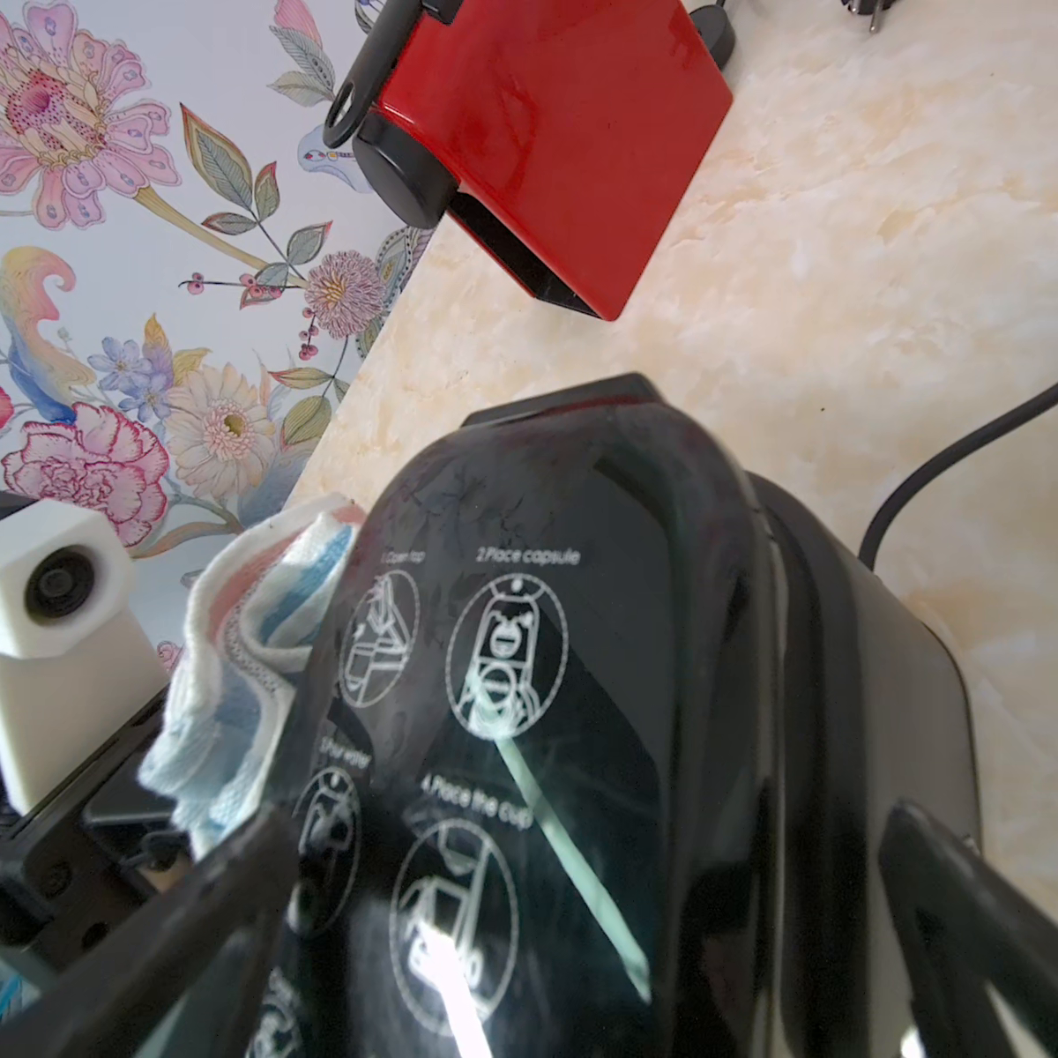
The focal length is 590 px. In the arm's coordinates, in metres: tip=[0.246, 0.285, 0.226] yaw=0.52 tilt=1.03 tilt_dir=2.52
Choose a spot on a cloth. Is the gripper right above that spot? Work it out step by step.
Cloth: at (240, 660)
Going straight down, the gripper lands at: (592, 844)
Gap right in the image ≈ -0.091 m
Gap up in the image ≈ 0.034 m
Image right, in the arm's axes = (cos(yaw), sin(yaw)) = (cos(0.52), sin(0.52)) = (0.868, 0.497)
Image up, in the arm's axes = (-sin(yaw), cos(yaw)) = (-0.497, 0.868)
Move = gap right * image right + gap up * image up = -0.091 * (0.868, 0.497) + 0.034 * (-0.497, 0.868) = (-0.096, -0.016) m
New position = tip + move = (0.246, 0.285) + (-0.096, -0.016) = (0.150, 0.269) m
Length of the move = sqrt((-0.096)^2 + (-0.016)^2) = 0.097 m
Lined up (within 0.02 m)? 0.097 >= 0.02, so no
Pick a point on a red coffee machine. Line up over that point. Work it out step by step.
Red coffee machine: at (568, 157)
Going straight down, the gripper lands at: (592, 844)
Gap right in the image ≈ -0.098 m
Gap up in the image ≈ 0.349 m
Image right, in the arm's axes = (cos(yaw), sin(yaw)) = (cos(0.52), sin(0.52)) = (0.868, 0.497)
Image up, in the arm's axes = (-sin(yaw), cos(yaw)) = (-0.497, 0.868)
Move = gap right * image right + gap up * image up = -0.098 * (0.868, 0.497) + 0.349 * (-0.497, 0.868) = (-0.259, 0.254) m
New position = tip + move = (0.246, 0.285) + (-0.259, 0.254) = (-0.013, 0.539) m
Length of the move = sqrt((-0.259)^2 + 0.254^2) = 0.363 m
Lined up to begin with (within 0.02 m)? 0.363 >= 0.02, so no
